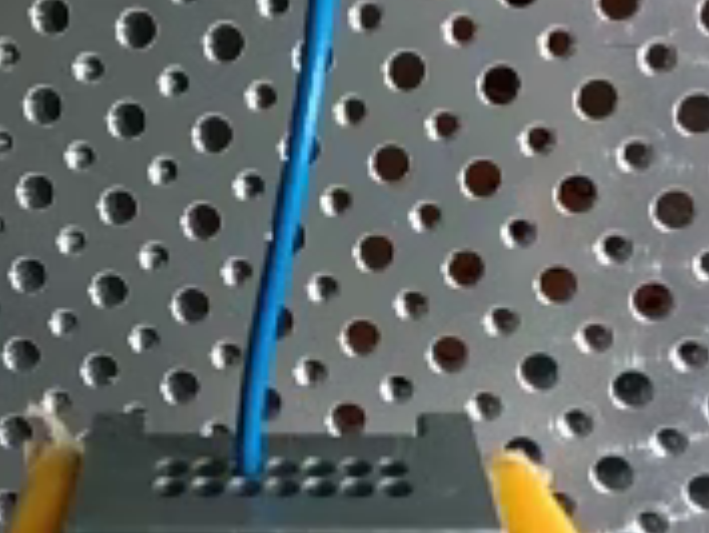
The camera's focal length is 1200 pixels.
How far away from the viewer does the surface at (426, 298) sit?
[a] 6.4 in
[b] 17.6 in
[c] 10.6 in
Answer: c
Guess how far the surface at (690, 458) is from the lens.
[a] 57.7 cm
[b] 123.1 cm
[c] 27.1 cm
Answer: c
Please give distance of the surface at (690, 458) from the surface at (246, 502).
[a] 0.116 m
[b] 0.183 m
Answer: b
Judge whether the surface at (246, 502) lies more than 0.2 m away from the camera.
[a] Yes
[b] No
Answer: b
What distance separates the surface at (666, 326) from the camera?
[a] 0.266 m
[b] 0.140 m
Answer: a
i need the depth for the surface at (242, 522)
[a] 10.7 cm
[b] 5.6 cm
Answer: a
